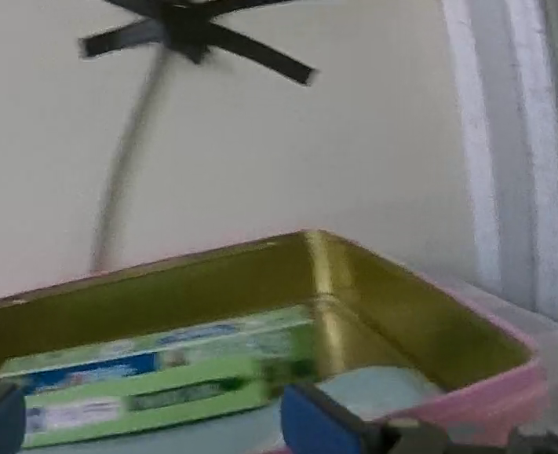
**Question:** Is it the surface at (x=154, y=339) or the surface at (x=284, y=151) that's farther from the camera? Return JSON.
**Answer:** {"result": "surface at (x=284, y=151)"}

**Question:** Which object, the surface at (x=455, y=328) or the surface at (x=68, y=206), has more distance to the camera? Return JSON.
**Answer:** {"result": "surface at (x=68, y=206)"}

